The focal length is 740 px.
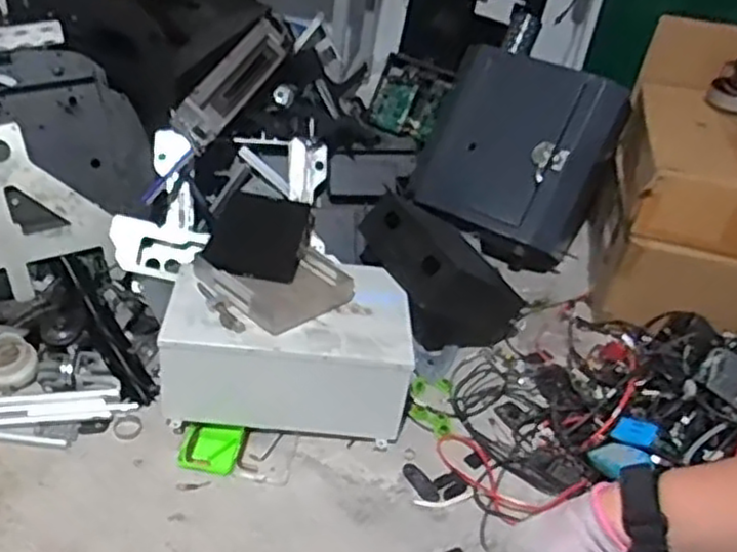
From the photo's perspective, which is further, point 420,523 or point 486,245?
point 486,245

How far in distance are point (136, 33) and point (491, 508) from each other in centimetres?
113.1

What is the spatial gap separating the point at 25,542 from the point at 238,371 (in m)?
0.436

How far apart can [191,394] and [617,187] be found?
1.153m

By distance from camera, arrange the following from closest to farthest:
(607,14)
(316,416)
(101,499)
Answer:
(101,499)
(316,416)
(607,14)

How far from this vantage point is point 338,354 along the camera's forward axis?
1.240 m

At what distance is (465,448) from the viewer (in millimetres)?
1371

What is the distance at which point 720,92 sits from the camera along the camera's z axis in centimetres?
187.3

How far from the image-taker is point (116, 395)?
1.349 meters

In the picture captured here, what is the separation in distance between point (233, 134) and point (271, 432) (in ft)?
2.079

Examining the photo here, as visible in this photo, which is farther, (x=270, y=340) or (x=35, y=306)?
(x=35, y=306)

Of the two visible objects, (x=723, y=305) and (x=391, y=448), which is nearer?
(x=391, y=448)

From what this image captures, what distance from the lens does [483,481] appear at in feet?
4.304

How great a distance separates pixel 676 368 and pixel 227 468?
0.846 metres

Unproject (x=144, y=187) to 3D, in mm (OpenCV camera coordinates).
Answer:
(-469, -180, 1524)

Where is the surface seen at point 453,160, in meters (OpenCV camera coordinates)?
(0.197, -0.273, 1.871)

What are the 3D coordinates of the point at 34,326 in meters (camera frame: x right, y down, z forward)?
(-0.649, 0.097, 1.375)

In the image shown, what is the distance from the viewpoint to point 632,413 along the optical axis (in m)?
1.401

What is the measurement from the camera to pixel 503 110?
182.0 cm

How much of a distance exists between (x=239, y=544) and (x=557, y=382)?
2.399 ft

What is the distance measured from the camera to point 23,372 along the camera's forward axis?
1.348m

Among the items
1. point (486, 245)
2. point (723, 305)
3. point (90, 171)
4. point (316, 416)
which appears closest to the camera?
point (316, 416)

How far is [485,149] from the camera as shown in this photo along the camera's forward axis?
6.014 feet
